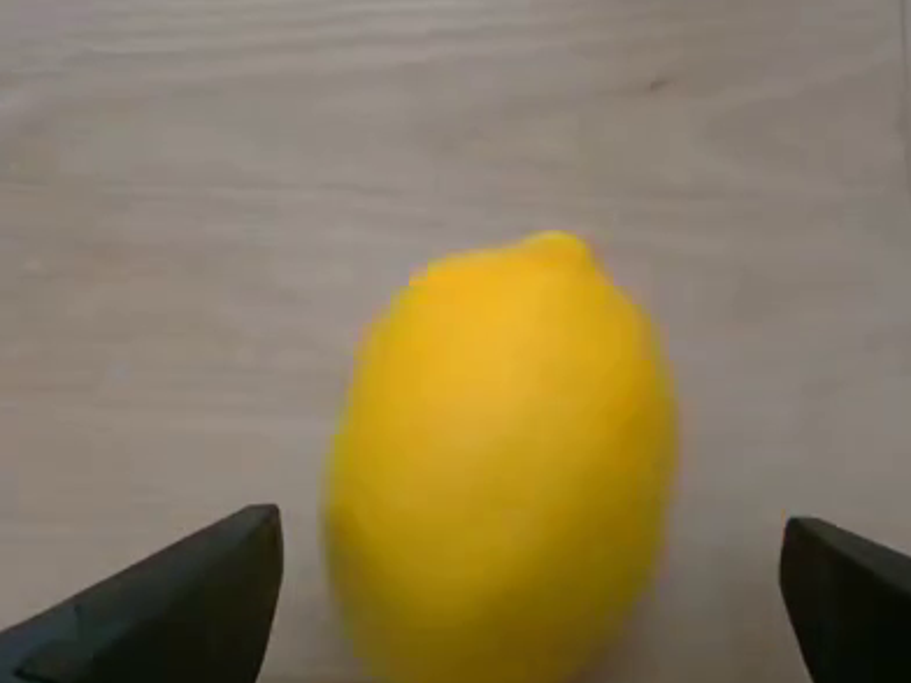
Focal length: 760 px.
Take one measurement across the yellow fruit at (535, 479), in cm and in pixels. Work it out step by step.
Physical size ~ 4.7 cm
Edges: (336, 446), (666, 501)
Size in the image = sqrt((666 - 336)**2 + (501 - 446)**2) = 335 px
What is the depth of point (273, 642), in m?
0.134
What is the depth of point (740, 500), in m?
0.131
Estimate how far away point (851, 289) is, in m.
0.137
